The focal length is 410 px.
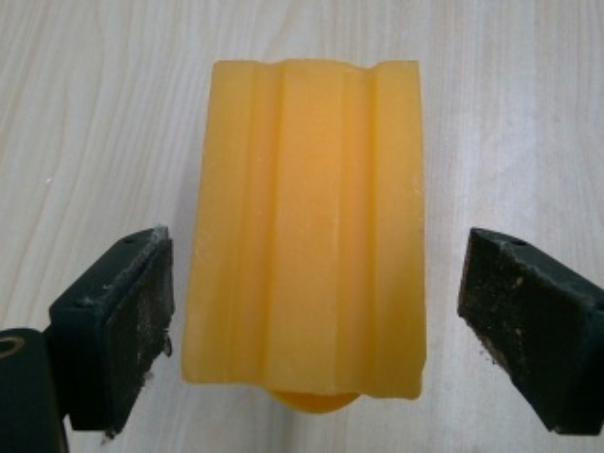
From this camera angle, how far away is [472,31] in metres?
0.237

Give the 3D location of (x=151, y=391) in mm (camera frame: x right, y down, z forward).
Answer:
(-74, 81, 197)

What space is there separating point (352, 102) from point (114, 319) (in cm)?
10.1

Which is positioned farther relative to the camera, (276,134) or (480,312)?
(276,134)

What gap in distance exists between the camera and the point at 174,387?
7.76 inches

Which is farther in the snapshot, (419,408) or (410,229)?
(419,408)

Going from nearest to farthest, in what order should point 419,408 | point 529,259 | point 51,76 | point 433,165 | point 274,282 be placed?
point 529,259 → point 274,282 → point 419,408 → point 433,165 → point 51,76

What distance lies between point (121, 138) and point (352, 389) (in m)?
0.190

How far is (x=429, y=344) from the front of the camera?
199 mm

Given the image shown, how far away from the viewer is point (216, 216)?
126mm

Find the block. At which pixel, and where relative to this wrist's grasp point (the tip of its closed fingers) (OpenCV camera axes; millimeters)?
[310, 227], offset (-1, -7, 11)

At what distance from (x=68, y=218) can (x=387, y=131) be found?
0.594ft

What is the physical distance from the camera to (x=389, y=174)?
0.128 m

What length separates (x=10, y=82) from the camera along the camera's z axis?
0.240 m

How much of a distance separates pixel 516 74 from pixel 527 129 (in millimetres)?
33

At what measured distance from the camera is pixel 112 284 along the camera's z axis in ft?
0.225

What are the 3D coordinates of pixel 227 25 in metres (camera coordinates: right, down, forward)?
(-0.045, -0.121, 0.244)

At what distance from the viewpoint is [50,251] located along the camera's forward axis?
8.48 inches
